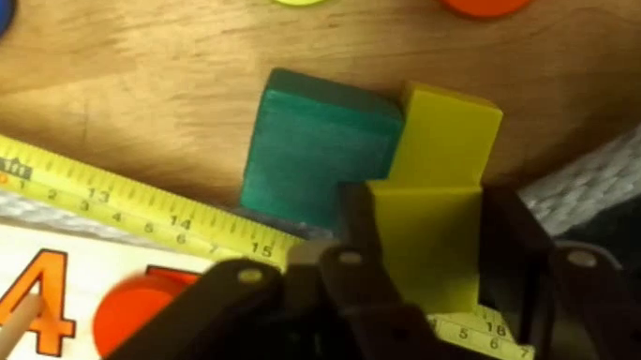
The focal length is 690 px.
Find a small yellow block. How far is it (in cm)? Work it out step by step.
Position in the image: (452, 119)
Edges: (402, 132), (491, 148)
Size in pixels = sqrt((491 - 402)**2 + (148 - 132)**2) = 90 px
Physical size ~ 2.6 cm
Depth = focal length * physical size / size in pixels = 690 * 2.6 / 90 = 19.9 cm
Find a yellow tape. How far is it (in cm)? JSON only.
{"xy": [185, 225], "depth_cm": 20.4}
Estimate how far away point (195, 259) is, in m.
0.223
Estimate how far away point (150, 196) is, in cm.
20.4
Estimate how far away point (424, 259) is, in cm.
17.0
